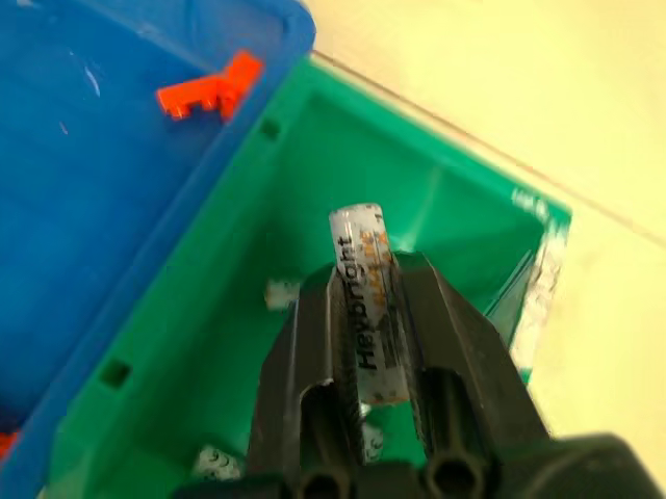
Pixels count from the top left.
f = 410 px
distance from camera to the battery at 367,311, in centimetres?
~9.4 cm

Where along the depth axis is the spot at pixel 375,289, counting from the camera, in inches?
~3.7 in

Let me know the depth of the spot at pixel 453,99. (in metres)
~0.272 m

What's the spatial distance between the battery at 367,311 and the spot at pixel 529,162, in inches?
~9.2 in

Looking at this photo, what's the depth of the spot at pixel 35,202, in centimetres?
~18.1 cm

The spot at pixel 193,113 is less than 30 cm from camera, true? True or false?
True

